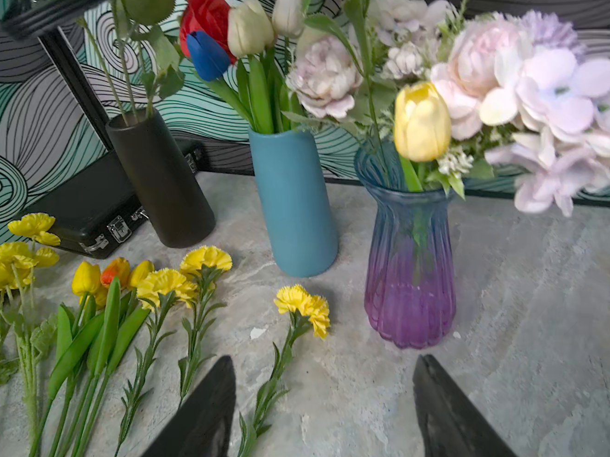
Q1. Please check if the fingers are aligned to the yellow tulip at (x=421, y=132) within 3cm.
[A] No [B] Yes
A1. A

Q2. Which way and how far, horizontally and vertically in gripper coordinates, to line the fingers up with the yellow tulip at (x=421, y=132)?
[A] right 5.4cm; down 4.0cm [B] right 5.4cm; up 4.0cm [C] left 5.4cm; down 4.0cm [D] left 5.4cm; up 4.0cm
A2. B

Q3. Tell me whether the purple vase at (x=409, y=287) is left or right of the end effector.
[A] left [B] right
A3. B

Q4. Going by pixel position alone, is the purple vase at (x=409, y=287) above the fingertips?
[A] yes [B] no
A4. A

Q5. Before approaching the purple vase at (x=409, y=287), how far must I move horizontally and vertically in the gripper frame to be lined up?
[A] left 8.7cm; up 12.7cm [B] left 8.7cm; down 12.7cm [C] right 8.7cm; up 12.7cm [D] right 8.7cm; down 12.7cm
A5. D

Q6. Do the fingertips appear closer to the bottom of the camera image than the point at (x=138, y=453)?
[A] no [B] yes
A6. A

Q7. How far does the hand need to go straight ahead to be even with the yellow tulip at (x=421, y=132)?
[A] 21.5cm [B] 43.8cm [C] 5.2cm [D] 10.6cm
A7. D

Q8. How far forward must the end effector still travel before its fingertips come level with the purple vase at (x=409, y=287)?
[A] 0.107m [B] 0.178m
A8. B

